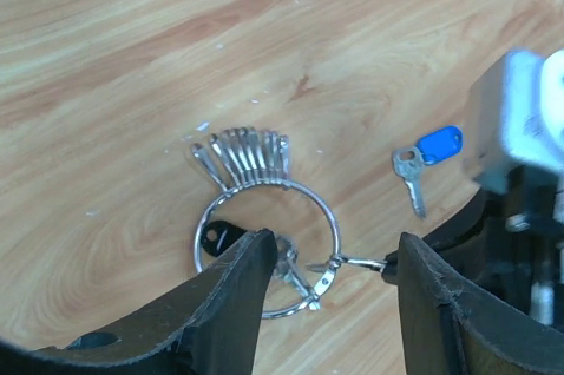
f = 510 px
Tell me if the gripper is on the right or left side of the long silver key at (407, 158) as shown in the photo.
left
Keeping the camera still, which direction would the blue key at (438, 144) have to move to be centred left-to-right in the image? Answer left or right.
left
